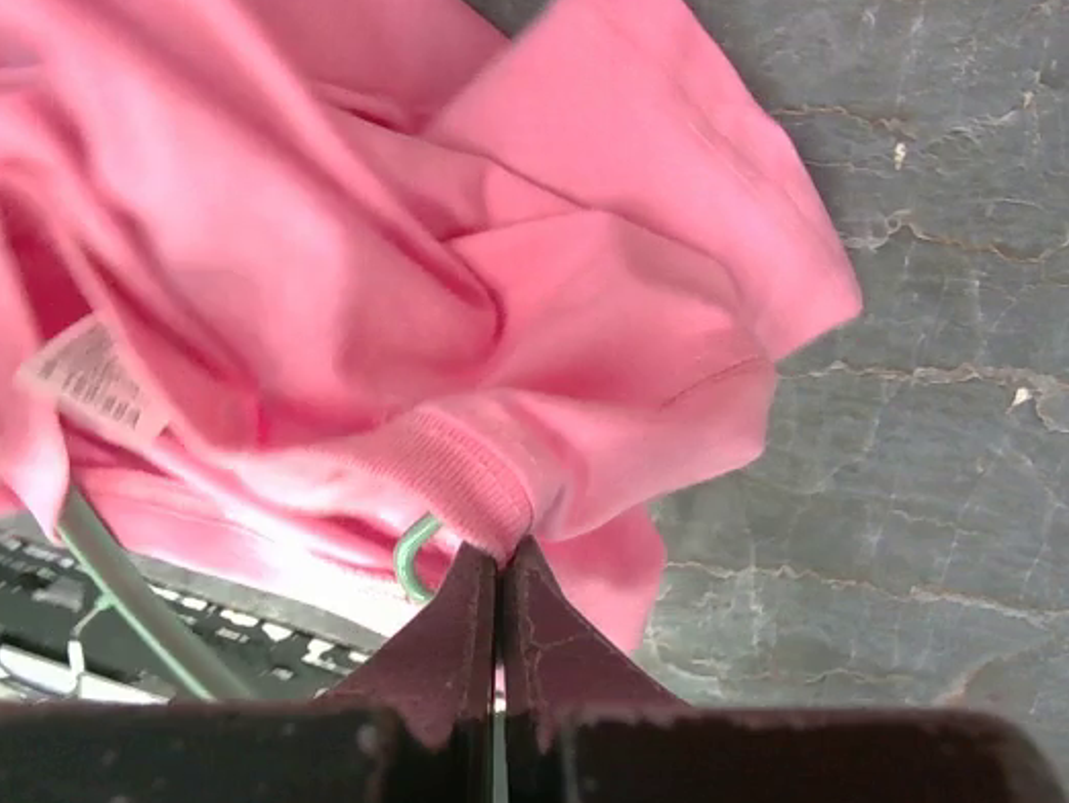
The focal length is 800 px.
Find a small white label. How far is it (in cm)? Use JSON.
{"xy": [76, 367], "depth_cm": 16.8}
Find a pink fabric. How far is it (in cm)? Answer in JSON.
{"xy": [418, 263], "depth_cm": 18.3}
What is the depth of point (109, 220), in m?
0.169
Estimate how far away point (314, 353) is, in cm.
17.3
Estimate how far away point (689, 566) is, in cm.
26.2
